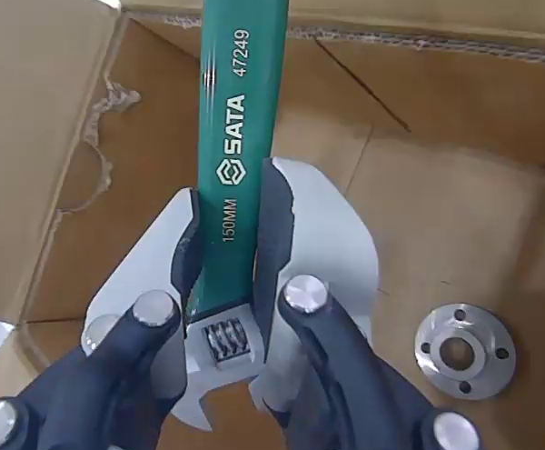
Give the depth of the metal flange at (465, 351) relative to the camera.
Roughly 27.5 centimetres from the viewpoint.
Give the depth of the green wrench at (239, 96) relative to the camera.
Roughly 11.4 centimetres from the viewpoint.
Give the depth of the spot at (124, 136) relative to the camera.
Roughly 32.2 centimetres from the viewpoint.
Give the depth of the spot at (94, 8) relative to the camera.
Roughly 27.9 centimetres from the viewpoint.
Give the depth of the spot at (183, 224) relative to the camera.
Roughly 11.2 centimetres from the viewpoint.
